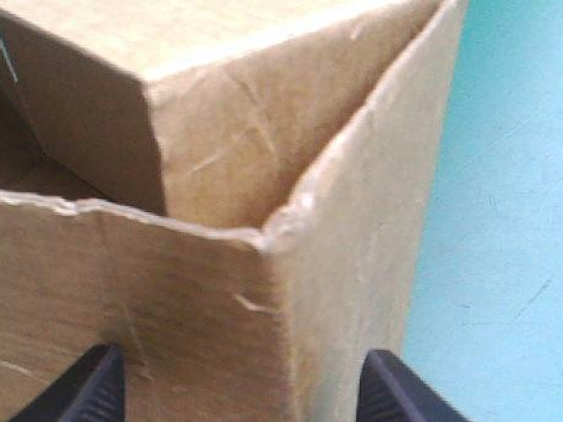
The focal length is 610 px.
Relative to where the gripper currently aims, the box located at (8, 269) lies 47 millimeters left and 22 millimeters up.
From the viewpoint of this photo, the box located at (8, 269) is 124 millimeters away.
